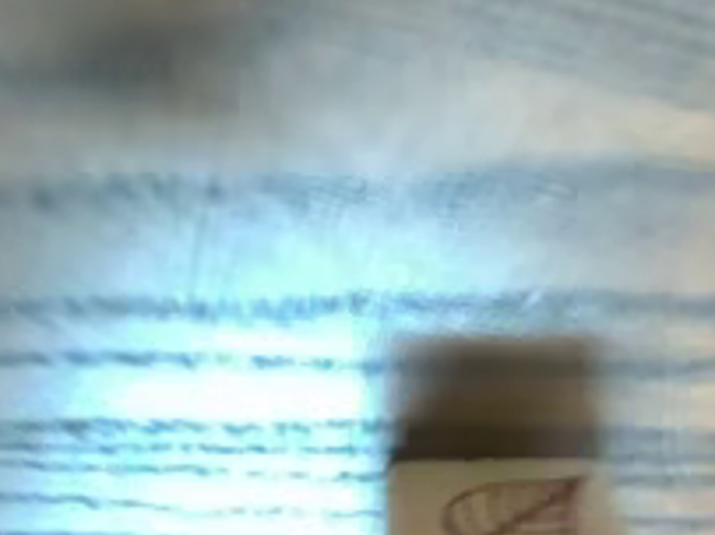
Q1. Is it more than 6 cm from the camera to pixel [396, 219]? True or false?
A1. True.

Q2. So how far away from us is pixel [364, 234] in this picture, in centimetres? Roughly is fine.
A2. 14 cm.

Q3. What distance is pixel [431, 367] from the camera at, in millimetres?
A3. 149 mm.

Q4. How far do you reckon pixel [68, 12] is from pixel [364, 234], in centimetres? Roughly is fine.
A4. 4 cm.

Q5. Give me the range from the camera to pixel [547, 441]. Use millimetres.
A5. 153 mm.

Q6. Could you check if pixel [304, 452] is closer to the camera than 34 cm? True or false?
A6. True.

